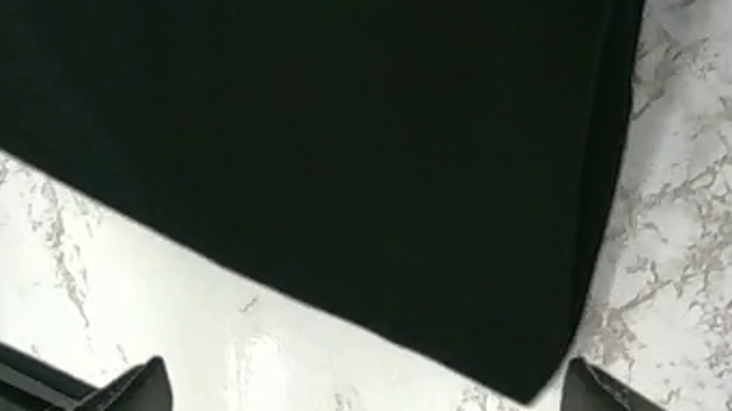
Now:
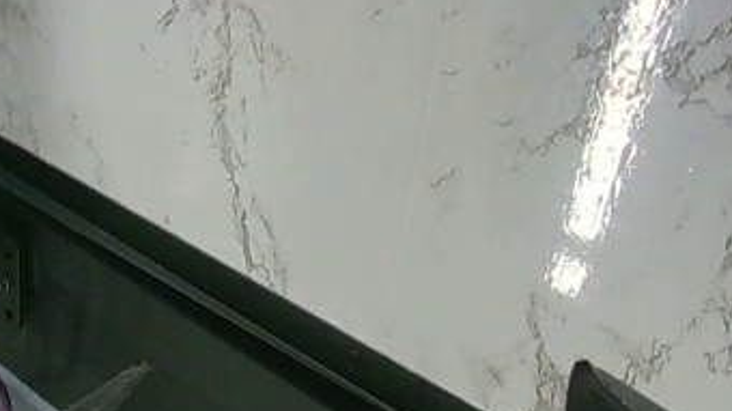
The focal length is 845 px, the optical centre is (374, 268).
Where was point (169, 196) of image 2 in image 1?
[31, 329]
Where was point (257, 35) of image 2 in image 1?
[77, 191]
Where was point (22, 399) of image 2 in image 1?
out of view
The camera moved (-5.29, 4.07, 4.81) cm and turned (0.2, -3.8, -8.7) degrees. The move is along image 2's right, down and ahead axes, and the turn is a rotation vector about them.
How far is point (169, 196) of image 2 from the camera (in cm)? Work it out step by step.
Same point in image 1: (31, 329)
Lens distortion: small
Corrected for the turn = (31, 329) rotated by (-0.2, 3.8, 8.7) degrees = (89, 283)
Parallax in y = 283 - 196 = 87 px
Pixels from centre = 283 - 268 = 15 px
Depth = (focal length * move down - pixels from centre * move ahead) / parallax = (845 * 4.07 - 15 * 4.81) / 87 = (3439.15 - 72.15) / 87 = 3367 / 87 = 38.7 cm
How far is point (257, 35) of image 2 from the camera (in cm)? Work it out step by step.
Same point in image 1: (77, 191)
Lens distortion: small
Corrected for the turn = (77, 191) rotated by (-0.2, 3.8, 8.7) degrees = (153, 157)
Parallax in y = 157 - 35 = 122 px
Pixels from centre = 157 - 268 = -111 px
Depth = (focal length * move down - pixels from centre * move ahead) / parallax = (845 * 4.07 - (-111) * 4.81) / 122 = (3439.15 - (-533.91)) / 122 = 3973.06 / 122 = 32.6 cm
